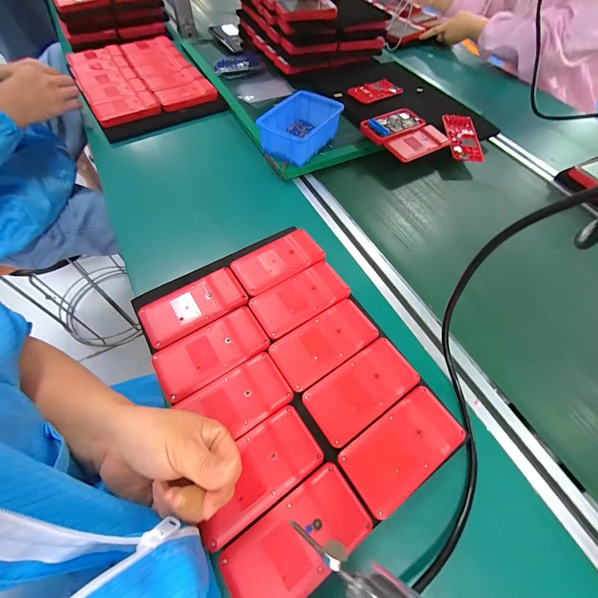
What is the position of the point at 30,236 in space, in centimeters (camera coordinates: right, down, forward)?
(-56.6, -13.2, 58.9)

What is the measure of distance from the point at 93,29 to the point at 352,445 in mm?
1129

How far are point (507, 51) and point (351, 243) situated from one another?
2.697 feet

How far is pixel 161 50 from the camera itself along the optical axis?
2.270 feet

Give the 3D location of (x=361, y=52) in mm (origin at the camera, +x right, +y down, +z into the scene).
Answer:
(149, -592, 671)

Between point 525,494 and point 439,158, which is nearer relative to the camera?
point 525,494

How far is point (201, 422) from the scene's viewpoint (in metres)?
0.228

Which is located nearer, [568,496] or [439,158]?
[568,496]

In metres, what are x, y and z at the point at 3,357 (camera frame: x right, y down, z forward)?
(-0.229, 0.046, 0.217)

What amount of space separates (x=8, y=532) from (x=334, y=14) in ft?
2.896

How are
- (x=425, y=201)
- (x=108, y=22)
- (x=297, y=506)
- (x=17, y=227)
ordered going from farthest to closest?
(x=108, y=22), (x=17, y=227), (x=425, y=201), (x=297, y=506)

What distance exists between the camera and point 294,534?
0.768 feet

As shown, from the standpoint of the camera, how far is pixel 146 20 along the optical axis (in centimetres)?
76.3

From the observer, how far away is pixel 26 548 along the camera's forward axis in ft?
0.425

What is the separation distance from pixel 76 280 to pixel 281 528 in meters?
1.277

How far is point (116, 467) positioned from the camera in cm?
20.6

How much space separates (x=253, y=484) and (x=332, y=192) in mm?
453

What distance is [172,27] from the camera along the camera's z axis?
80.4 centimetres

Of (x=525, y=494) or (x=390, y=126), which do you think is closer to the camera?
(x=525, y=494)

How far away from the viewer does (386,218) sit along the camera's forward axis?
0.466m

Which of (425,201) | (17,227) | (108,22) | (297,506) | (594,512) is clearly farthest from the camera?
(108,22)

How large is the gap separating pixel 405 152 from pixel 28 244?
79.6 centimetres

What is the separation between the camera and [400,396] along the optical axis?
29.3 cm
